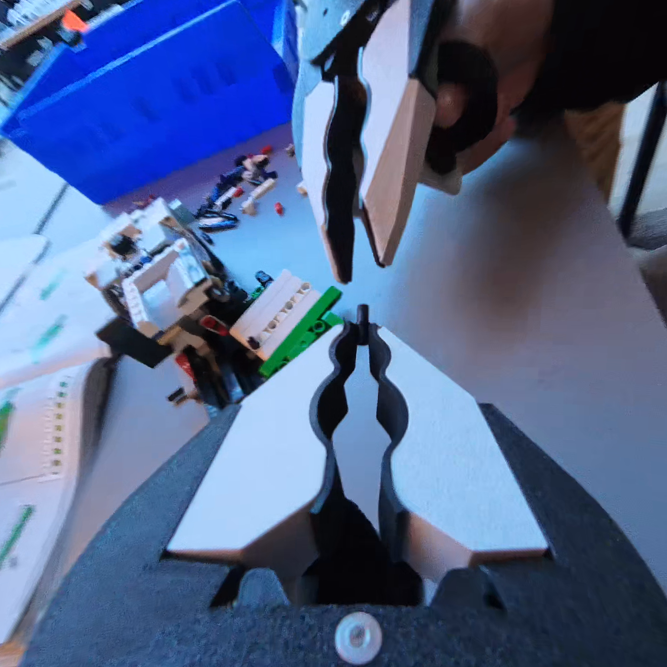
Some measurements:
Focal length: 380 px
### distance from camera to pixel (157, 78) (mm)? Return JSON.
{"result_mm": 396}

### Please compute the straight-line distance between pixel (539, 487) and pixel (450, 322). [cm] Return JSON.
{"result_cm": 15.3}

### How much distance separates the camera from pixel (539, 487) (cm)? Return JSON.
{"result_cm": 6.9}

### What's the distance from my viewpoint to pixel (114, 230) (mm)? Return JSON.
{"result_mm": 280}

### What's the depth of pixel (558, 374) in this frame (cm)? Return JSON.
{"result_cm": 17.4}

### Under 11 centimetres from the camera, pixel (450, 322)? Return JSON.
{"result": false}

